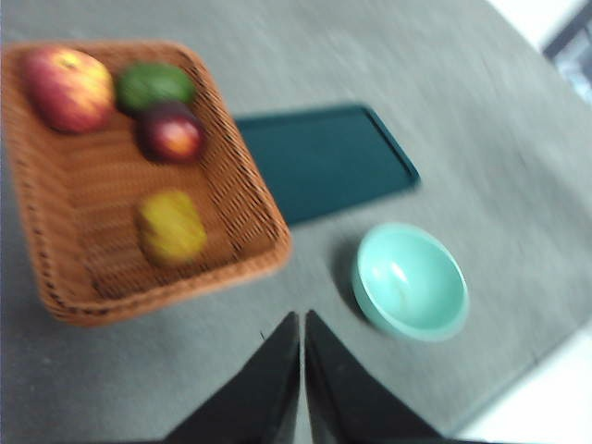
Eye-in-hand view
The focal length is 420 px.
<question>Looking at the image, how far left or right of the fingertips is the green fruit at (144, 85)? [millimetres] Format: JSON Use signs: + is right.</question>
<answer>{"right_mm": -161}</answer>
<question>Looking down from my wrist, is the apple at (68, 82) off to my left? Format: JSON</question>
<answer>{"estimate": true}</answer>
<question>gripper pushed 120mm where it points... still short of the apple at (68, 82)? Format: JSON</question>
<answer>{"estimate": true}</answer>
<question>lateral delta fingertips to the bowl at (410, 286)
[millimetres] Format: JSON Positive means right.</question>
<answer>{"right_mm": 120}</answer>
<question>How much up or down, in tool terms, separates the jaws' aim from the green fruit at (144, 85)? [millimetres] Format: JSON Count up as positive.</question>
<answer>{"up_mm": 52}</answer>
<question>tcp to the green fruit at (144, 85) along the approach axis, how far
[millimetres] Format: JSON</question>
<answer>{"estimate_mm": 342}</answer>
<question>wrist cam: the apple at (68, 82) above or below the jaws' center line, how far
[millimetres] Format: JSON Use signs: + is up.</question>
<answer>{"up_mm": 56}</answer>
